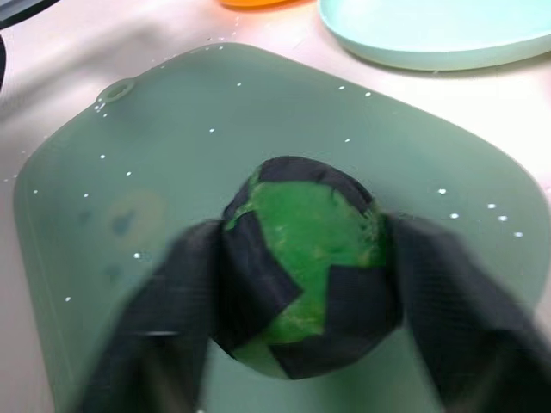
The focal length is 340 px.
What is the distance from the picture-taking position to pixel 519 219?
0.129 metres

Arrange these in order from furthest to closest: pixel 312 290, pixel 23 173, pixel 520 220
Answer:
pixel 23 173 > pixel 520 220 > pixel 312 290

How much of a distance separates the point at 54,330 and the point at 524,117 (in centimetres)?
24.5

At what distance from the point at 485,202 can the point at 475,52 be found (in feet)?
0.296

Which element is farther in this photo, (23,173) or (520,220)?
(23,173)

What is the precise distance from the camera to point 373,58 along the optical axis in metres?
0.217

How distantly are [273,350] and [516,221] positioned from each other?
11.0cm

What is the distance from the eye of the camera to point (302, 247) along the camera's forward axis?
77 mm

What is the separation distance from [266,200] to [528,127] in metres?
0.144

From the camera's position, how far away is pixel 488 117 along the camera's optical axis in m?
0.167

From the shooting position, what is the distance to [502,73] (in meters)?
0.183

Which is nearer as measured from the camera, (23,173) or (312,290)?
(312,290)

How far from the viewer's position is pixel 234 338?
81 millimetres

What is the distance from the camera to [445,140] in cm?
16.3

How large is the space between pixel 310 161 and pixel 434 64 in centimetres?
14.1

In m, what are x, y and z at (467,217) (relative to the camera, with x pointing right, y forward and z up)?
(0.077, 0.135, -0.004)

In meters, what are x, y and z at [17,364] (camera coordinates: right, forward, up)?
(-0.120, 0.160, -0.074)

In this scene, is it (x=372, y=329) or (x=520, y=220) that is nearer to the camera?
(x=372, y=329)

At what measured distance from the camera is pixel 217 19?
340mm

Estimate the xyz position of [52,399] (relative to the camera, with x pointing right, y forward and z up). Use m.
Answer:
(-0.093, 0.143, -0.082)

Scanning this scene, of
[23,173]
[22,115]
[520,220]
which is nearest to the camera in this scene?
[520,220]

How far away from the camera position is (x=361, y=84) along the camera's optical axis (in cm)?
21.1

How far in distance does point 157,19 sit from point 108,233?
301mm
